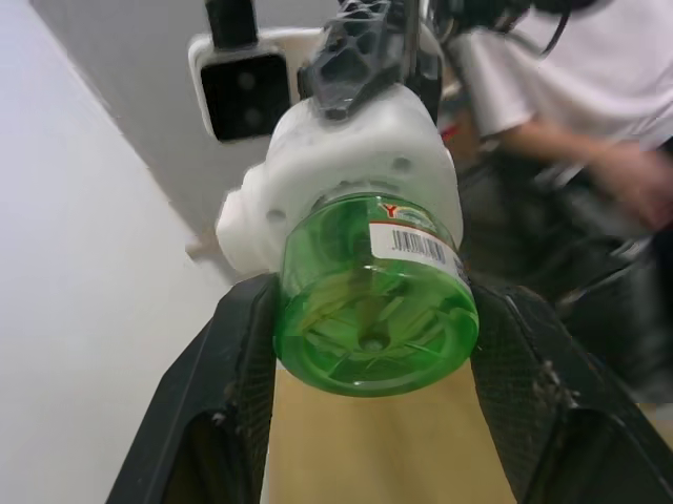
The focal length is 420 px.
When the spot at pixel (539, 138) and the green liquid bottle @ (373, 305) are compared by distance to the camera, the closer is the green liquid bottle @ (373, 305).
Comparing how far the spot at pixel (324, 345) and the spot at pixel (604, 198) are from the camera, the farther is the spot at pixel (604, 198).
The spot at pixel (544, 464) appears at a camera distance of 2.4 inches.
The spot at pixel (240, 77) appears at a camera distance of 7.4 inches.
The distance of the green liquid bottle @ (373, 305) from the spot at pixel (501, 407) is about 1.2 inches.
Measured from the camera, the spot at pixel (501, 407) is 2.9 inches away.
